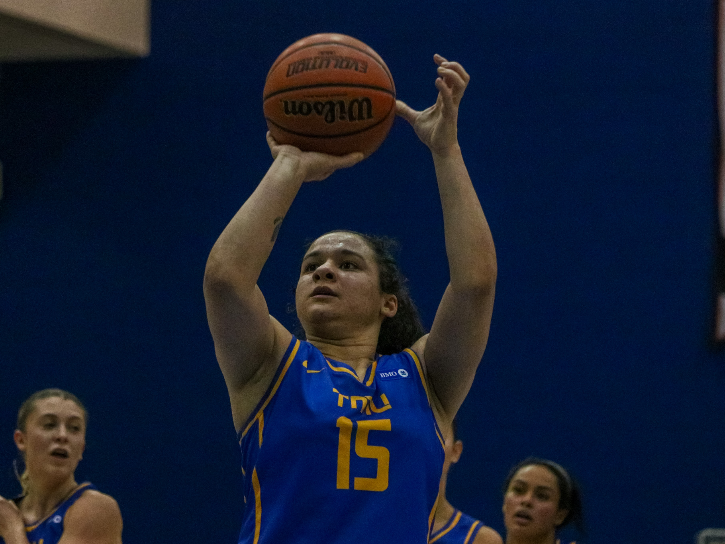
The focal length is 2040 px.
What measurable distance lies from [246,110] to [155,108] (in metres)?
0.69

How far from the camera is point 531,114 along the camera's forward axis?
11910 mm

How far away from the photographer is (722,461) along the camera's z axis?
1106 centimetres

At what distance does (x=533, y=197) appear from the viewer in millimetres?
11840

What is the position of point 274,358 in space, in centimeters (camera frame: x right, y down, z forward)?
(-20, 20, 469)

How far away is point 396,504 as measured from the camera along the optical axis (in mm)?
4446

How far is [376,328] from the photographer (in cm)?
523

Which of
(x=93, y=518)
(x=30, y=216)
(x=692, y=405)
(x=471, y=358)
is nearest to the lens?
(x=471, y=358)

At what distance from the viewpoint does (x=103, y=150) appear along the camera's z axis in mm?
13212

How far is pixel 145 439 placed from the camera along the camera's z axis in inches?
502

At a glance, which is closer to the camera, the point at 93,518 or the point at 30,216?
the point at 93,518

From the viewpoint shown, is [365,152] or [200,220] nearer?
[365,152]

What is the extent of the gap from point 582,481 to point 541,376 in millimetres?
660

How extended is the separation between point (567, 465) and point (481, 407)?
63 cm

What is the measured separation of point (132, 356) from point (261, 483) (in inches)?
333

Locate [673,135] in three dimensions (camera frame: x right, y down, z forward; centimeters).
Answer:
(175, -77, 1151)

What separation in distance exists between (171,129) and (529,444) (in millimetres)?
3183

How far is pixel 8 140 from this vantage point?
44.7 feet

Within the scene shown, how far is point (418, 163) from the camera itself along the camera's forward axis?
12.2 m

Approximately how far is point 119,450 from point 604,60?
12.8 ft

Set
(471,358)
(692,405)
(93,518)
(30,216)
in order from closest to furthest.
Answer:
(471,358)
(93,518)
(692,405)
(30,216)

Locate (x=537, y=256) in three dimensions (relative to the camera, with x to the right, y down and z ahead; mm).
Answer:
(1010, -87, 11777)

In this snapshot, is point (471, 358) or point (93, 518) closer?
point (471, 358)
